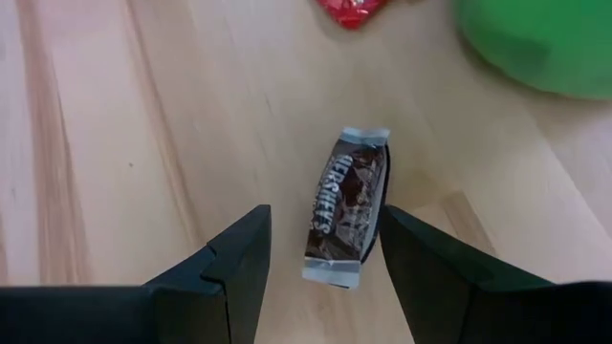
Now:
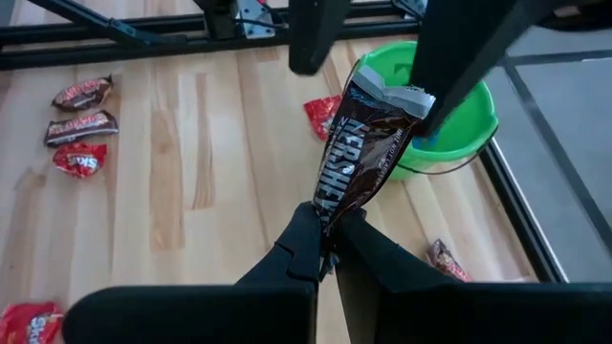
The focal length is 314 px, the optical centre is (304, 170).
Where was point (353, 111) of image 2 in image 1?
moved
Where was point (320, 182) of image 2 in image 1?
moved
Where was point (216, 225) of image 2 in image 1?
out of view
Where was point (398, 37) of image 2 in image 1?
out of view
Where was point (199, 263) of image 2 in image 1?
out of view
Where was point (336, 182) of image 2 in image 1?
moved
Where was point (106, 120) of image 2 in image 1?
out of view
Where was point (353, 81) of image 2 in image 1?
moved
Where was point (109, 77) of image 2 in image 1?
out of view
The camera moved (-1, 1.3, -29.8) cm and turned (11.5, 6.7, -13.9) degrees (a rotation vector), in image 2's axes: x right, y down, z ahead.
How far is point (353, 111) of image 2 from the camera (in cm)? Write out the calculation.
Match in image 1: it moved, so can't triangulate
Depth by eye ≈ 9.6 cm
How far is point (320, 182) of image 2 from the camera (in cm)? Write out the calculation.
Match in image 1: it moved, so can't triangulate
Depth by eye ≈ 9.8 cm
